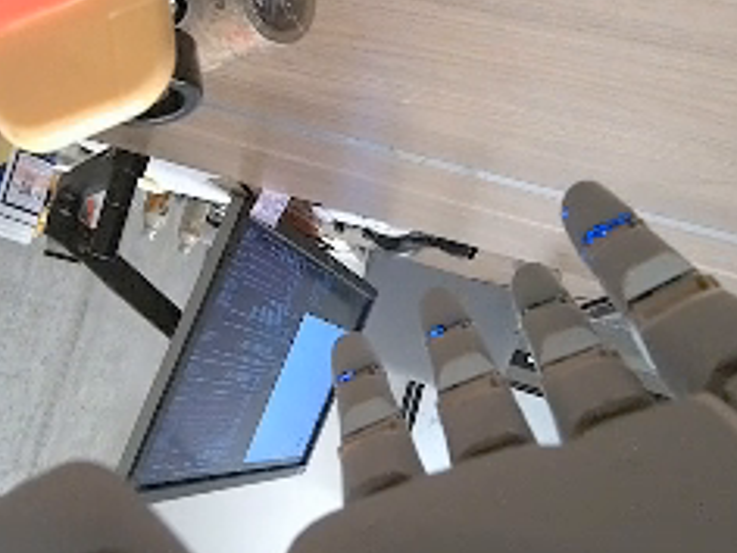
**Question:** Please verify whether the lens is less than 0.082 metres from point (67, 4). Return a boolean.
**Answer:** False

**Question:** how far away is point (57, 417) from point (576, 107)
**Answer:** 1.837 metres.

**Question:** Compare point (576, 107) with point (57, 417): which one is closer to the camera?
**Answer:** Point (576, 107).

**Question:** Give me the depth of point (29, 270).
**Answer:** 1.588 metres.

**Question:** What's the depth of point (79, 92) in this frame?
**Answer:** 0.183 metres.

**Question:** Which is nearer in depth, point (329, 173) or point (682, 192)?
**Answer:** Point (682, 192).

